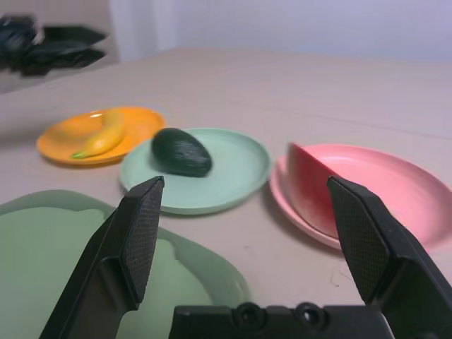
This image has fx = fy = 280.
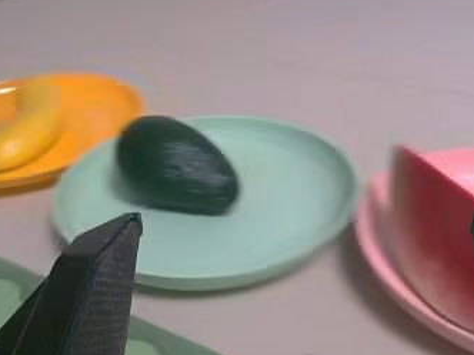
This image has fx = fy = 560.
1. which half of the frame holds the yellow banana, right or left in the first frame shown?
Left.
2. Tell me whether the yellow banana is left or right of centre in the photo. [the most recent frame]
Left.
